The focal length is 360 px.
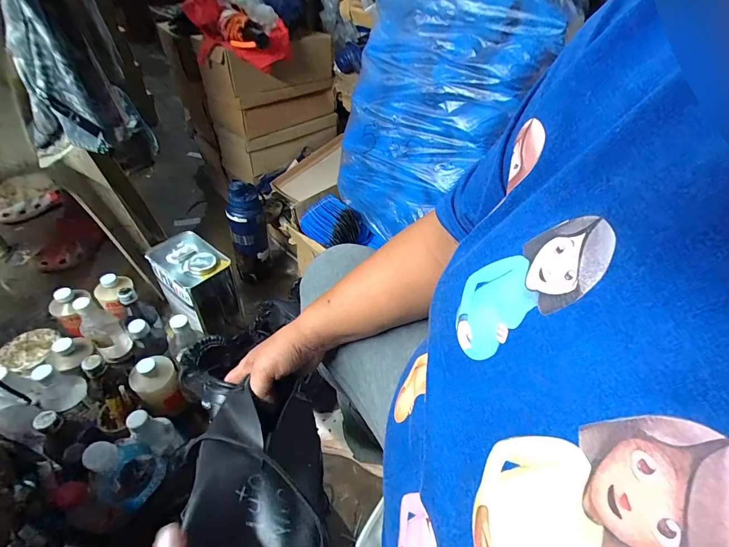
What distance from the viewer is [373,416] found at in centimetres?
41.8

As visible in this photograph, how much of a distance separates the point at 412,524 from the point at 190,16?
1.036 m

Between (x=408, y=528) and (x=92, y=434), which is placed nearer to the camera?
(x=408, y=528)

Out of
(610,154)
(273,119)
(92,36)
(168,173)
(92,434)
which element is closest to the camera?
(610,154)

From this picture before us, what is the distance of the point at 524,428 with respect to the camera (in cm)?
14.3

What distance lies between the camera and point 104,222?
0.759 meters

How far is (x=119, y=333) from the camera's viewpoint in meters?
0.761

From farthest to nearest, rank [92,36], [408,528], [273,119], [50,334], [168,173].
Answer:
[168,173], [273,119], [50,334], [92,36], [408,528]

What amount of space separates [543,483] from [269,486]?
0.261 metres

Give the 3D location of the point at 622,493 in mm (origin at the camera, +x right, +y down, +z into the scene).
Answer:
(76, 65, 106)

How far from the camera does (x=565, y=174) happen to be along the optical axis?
177 mm

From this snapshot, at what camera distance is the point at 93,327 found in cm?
71.0

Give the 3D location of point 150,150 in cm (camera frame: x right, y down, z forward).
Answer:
(-82.1, -47.1, 136.9)

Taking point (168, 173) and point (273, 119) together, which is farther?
point (168, 173)

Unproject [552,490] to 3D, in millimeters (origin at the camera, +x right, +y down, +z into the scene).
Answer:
(64, 74, 121)

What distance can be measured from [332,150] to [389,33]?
488 mm

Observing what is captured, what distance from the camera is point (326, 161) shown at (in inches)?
43.22

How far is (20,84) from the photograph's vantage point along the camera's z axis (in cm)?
61.5

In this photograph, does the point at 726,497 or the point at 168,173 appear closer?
the point at 726,497

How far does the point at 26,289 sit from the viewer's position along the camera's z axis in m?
0.919

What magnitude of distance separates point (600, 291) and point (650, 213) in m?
0.035

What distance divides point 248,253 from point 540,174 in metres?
0.833

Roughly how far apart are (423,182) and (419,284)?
38.4cm
